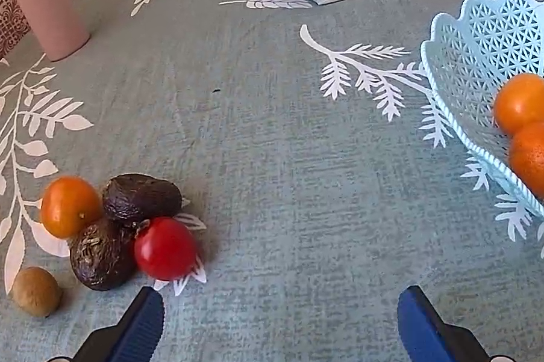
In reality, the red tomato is 1.1in wide.
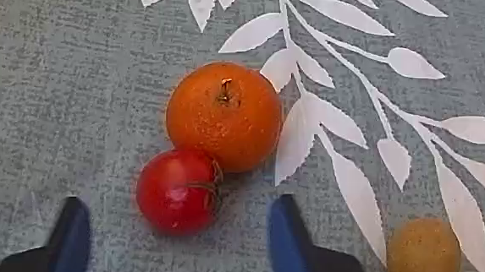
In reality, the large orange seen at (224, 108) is 1.5in wide.
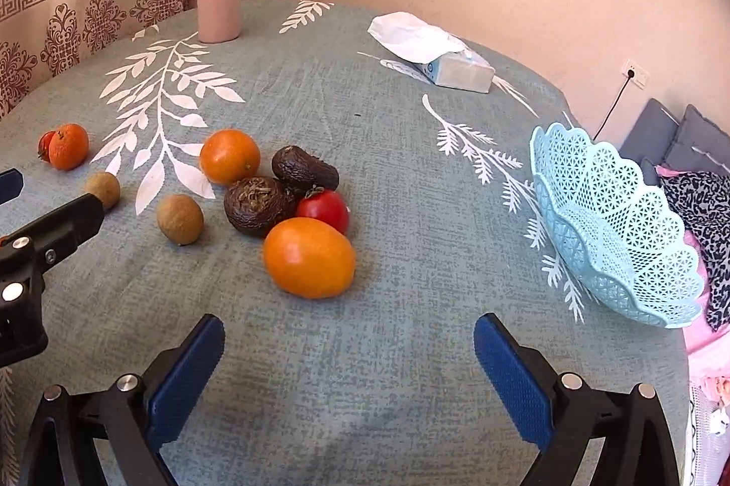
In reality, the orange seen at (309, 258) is 1.7in wide.
